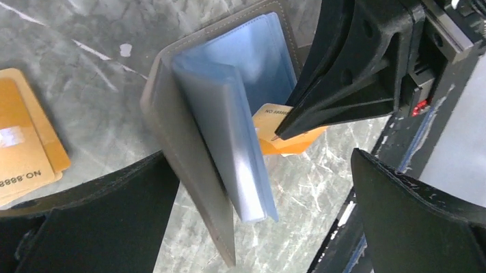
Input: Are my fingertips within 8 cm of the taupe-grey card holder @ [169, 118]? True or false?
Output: true
